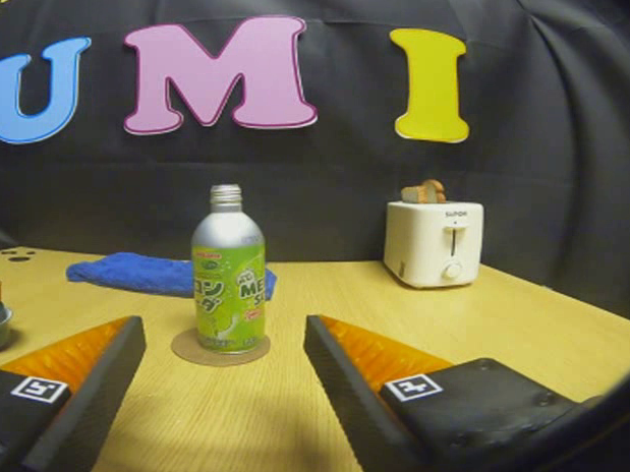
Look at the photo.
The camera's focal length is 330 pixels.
distance from camera to the round coaster located at (x=222, y=358) in millimeters? 278 millimetres
Could you tell me how far apart the blue towel located at (x=140, y=274) and the white toaster located at (x=434, y=241) really are in millimeters? 463 millimetres
I'd like to know the distance between the round coaster located at (x=222, y=358) and the bench located at (x=222, y=429). Use millimeters. 104 millimetres
Nearer to camera: the bench located at (x=222, y=429), or the blue towel located at (x=140, y=274)? the bench
Any idea how far point (x=400, y=30) is from point (x=410, y=225) in millimeters? 446 millimetres
How far away from the viewer does the white toaster located at (x=434, y=241) sit in millimeters? 473 millimetres
Compute the depth of point (x=338, y=247) in camera coordinates. Use millimeters. 670 millimetres
How far does the camera sit from point (x=400, y=30) in millimeters? 525 millimetres
